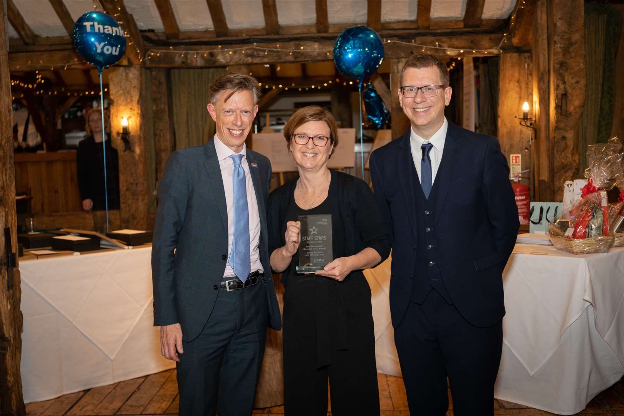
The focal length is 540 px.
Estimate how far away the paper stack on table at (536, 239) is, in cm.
347.1
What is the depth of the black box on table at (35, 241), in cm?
374.4
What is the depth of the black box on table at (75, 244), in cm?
359.1
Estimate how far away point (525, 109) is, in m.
6.805
